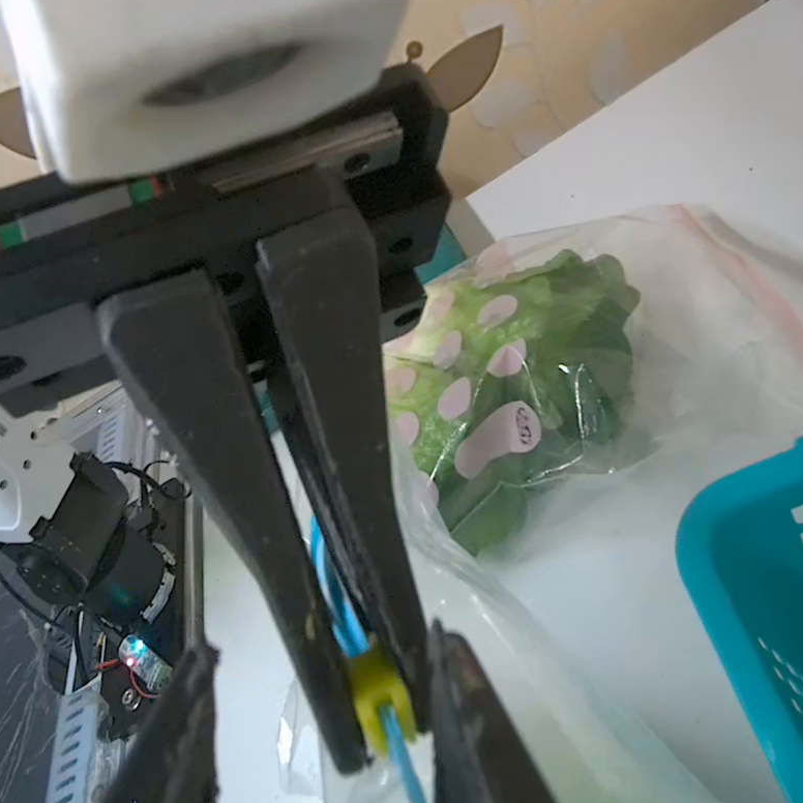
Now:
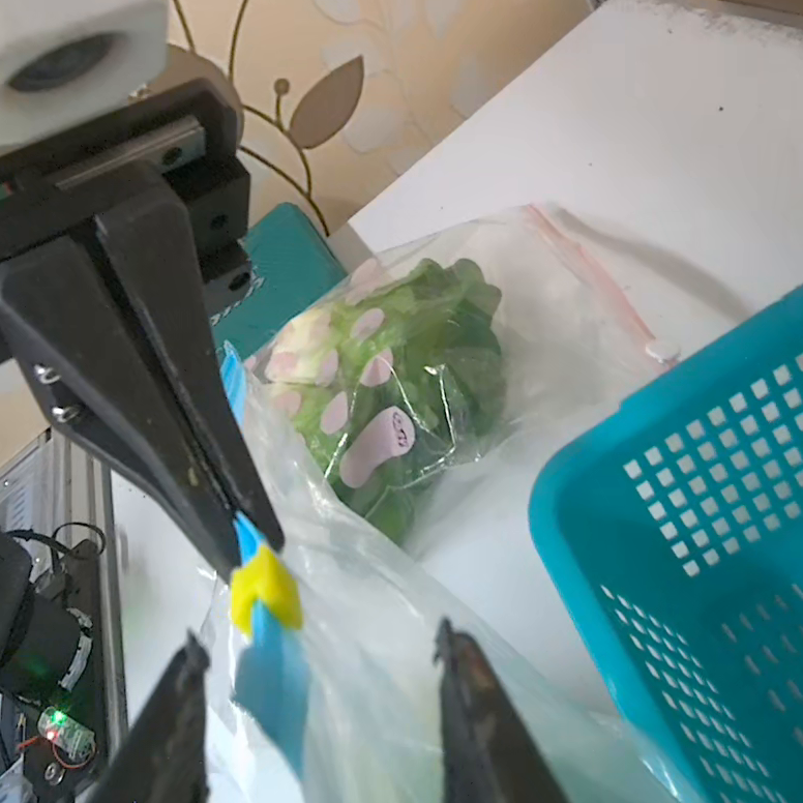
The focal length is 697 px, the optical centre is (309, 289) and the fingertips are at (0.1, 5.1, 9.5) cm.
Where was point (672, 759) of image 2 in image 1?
out of view
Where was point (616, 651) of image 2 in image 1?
[777, 713]
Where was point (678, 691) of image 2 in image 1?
out of view
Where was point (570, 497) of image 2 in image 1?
[727, 534]
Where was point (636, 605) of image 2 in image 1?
[789, 663]
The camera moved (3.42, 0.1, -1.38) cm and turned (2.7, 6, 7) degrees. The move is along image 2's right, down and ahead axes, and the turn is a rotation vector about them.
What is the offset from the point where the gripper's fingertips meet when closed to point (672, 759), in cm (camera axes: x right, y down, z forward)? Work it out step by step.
Same point in image 1: out of view, so can't triangulate
Estimated depth ≈ 22.9 cm
Right of the camera ≈ 11.9 cm
Down from the camera ≈ 14.5 cm
From the fingertips = (right, down, depth) - fingertips = (11.9, 14.5, 22.9) - (0.1, 5.1, 9.5) = (11.8, 9.4, 13.4) cm
Would the fingertips close on that exact spot? no
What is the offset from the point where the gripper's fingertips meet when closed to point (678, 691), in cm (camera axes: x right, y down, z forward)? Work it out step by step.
Same point in image 1: out of view, so can't triangulate
Estimated depth ≈ 26.7 cm
Right of the camera ≈ 14.1 cm
Down from the camera ≈ 14.4 cm
From the fingertips = (right, down, depth) - fingertips = (14.1, 14.4, 26.7) - (0.1, 5.1, 9.5) = (14.0, 9.3, 17.2) cm
Would the fingertips close on that exact spot? no
